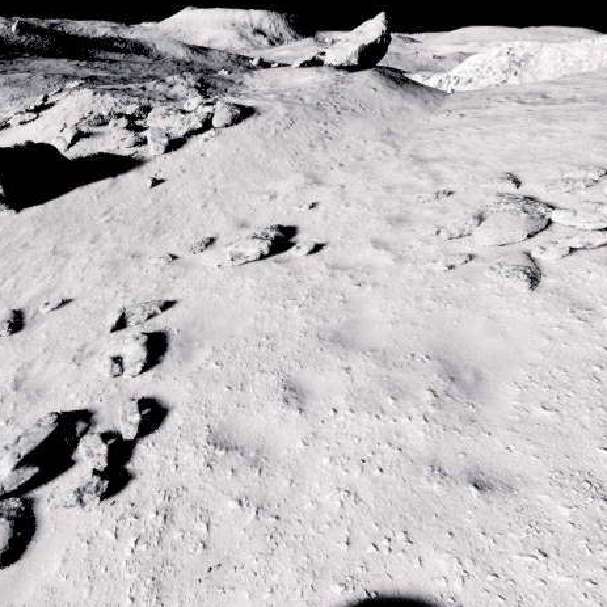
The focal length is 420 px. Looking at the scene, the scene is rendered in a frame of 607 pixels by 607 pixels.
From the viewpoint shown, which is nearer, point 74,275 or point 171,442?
point 171,442

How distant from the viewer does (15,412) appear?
639 centimetres

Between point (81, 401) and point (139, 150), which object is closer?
point (81, 401)

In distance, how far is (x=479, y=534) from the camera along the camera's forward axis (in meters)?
3.81

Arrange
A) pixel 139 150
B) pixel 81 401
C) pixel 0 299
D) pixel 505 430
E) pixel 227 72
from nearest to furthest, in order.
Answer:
pixel 505 430
pixel 81 401
pixel 0 299
pixel 139 150
pixel 227 72

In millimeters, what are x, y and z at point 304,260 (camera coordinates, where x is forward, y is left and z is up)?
(8709, -7, 913)

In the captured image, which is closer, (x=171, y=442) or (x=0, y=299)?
(x=171, y=442)

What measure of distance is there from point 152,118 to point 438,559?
66.3 feet

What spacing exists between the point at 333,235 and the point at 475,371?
4.98 meters

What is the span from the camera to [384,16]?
25778mm

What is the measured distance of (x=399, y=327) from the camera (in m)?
6.26

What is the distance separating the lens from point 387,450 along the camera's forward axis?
15.3 feet

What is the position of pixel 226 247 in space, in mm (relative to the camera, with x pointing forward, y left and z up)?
(9382, 1774, 1292)

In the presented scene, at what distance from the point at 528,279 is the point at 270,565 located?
5147 mm

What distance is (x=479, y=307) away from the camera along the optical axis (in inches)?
246

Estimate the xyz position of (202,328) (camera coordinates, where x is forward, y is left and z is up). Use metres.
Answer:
(7.33, 1.80, -0.43)

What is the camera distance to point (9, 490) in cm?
497

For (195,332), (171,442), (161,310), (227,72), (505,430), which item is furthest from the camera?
(227,72)

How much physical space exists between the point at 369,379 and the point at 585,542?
8.41ft

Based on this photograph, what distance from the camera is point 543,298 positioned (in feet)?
20.0

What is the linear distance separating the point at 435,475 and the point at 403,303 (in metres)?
2.96

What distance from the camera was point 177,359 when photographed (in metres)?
6.72

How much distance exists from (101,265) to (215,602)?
344 inches
